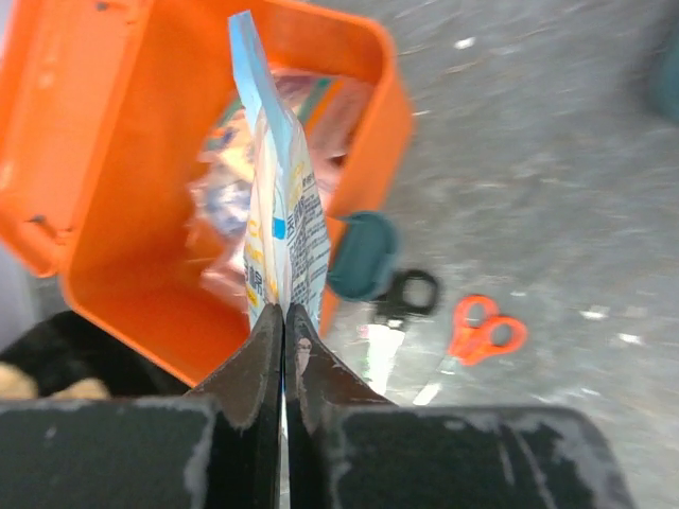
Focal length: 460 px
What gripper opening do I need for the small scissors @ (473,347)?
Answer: approx. 43mm
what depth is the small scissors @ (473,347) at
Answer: approx. 322mm
